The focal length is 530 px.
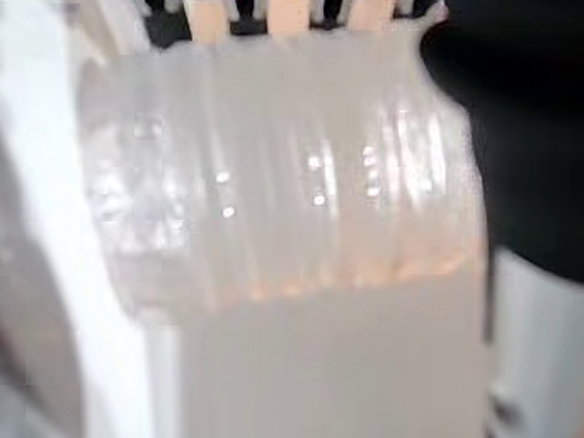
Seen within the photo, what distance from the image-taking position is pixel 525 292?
71 millimetres

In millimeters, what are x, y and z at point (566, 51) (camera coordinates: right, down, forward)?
(27, -17, 53)

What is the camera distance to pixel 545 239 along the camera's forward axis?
0.211ft

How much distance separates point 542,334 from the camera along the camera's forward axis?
7.2 cm

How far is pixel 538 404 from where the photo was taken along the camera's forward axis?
0.256ft

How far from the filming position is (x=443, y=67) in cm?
6.3

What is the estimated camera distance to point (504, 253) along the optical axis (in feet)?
0.231

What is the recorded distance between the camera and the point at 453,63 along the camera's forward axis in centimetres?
6.2

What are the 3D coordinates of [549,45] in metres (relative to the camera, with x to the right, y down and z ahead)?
(0.026, -0.018, 0.054)

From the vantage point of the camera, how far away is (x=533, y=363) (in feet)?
0.247

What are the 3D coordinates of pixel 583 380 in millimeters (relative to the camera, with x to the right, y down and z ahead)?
(40, 22, 72)

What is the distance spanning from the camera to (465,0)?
5.7cm
